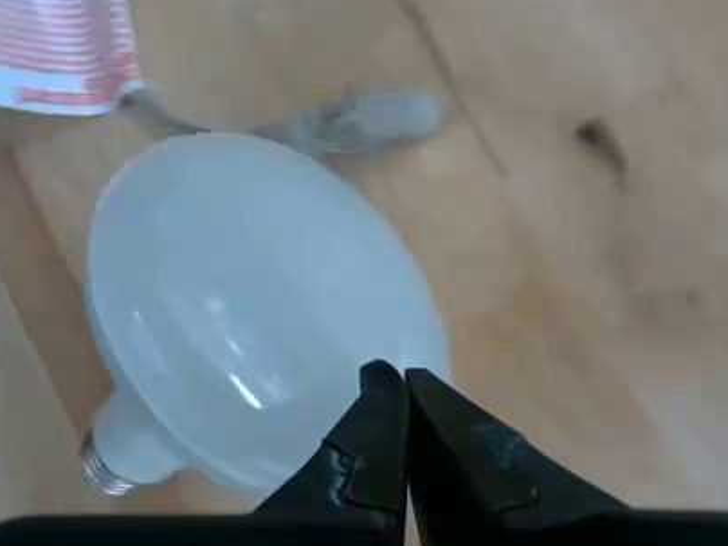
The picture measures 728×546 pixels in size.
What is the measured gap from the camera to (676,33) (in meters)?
0.16

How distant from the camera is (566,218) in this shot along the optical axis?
168 mm

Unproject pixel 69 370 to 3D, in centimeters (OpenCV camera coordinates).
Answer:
(-10.9, 3.6, 21.3)

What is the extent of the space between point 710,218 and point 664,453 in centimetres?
6.5

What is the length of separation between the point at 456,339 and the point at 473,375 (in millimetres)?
12

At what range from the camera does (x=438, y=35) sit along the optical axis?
0.18 metres

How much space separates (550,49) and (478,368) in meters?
0.09

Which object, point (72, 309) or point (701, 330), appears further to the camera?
point (72, 309)

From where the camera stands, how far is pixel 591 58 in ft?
0.54

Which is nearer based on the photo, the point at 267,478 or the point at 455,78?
the point at 267,478

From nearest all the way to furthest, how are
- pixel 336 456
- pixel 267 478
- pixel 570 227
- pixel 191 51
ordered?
pixel 336 456, pixel 267 478, pixel 570 227, pixel 191 51

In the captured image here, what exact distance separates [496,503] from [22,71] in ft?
0.71

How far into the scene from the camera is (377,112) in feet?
0.59

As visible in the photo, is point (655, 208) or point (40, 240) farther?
point (40, 240)

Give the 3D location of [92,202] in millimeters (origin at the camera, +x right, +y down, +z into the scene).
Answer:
(-97, -25, 208)

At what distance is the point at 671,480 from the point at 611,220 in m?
0.07

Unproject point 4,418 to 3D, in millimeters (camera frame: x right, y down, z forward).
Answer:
(-140, 57, 221)

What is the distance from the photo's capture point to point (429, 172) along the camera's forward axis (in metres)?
0.18

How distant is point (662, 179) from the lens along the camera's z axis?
0.16 metres

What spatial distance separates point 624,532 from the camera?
0.117ft

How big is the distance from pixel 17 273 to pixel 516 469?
21.4cm

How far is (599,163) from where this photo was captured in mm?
166

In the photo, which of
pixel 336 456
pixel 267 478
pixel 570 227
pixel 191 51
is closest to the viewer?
pixel 336 456
